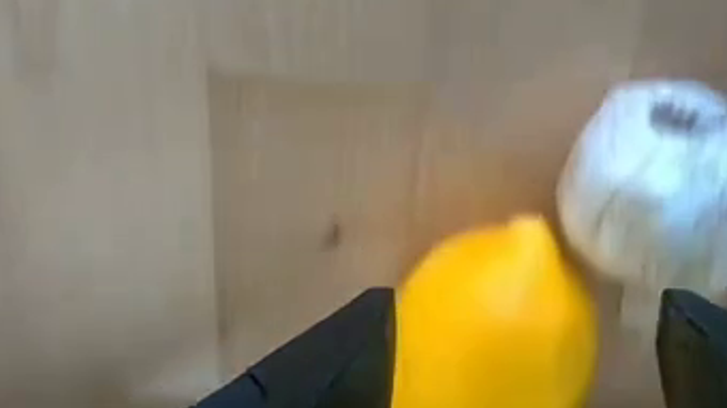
Query: Is the garlic bulb located at (x=670, y=204) sitting left or right of the fingertips?
Result: right
Query: Euclidean distance, fingertips → the lemon located at (x=492, y=366)? I need it in millimeters. No need to be exact. Digits only.
Result: 45
Query: how far ahead along the gripper direction is the garlic bulb located at (x=670, y=204)
I need it in millimeters. No need to be exact. Digits only.
Result: 35
Query: How far up or down in the gripper frame must the TCP shift to be aligned with the garlic bulb located at (x=670, y=204)? I need it in millimeters. No need to be exact.
Result: 7 up
